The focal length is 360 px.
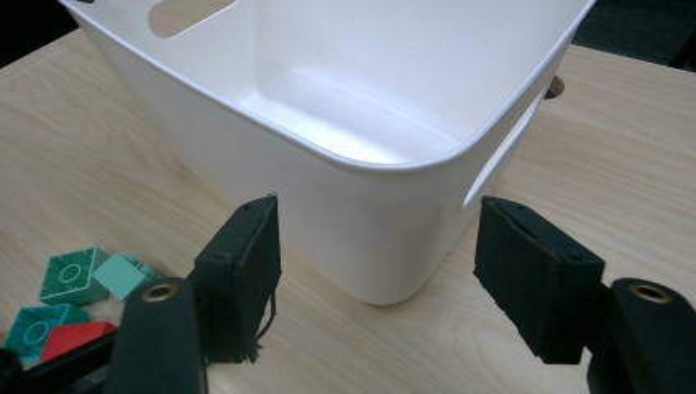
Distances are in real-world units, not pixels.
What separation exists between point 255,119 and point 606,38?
71.09 inches

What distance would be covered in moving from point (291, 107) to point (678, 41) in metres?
1.79

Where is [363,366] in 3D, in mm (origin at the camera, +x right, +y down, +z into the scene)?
(10, 99, 208)

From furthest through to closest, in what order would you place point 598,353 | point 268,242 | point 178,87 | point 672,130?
point 672,130 → point 178,87 → point 268,242 → point 598,353

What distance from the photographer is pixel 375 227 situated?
136 millimetres

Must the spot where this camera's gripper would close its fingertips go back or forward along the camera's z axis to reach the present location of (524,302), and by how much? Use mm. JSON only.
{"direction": "back", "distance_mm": 34}

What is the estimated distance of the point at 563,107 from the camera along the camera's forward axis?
1.075ft

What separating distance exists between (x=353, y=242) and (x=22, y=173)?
0.34 meters

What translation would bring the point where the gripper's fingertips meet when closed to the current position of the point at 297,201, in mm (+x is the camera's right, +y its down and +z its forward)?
(-32, -7, 55)

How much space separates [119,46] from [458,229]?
0.668 feet

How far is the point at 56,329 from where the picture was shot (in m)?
0.20

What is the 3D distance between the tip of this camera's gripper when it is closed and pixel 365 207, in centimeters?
1.0

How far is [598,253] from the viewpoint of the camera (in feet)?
0.80

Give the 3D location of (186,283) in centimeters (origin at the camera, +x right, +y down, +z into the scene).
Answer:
(-3.0, 1.6, 6.7)

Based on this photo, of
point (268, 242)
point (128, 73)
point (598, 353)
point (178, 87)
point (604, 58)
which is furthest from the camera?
point (604, 58)

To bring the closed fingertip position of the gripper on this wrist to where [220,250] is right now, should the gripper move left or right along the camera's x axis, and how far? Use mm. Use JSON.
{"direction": "left", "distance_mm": 35}

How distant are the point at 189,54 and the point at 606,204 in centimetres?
35.4

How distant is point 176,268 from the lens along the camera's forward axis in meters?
0.25

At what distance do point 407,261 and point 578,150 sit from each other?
0.22 m

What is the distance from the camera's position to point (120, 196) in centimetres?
29.7

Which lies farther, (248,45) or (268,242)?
(248,45)

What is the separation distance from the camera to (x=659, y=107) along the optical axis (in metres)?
0.32

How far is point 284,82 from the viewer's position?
1.143 feet

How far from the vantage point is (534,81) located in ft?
0.49

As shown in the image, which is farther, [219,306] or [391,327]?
[391,327]

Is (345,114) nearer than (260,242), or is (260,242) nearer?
(260,242)

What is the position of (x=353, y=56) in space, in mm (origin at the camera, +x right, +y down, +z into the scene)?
(7, -127, 319)
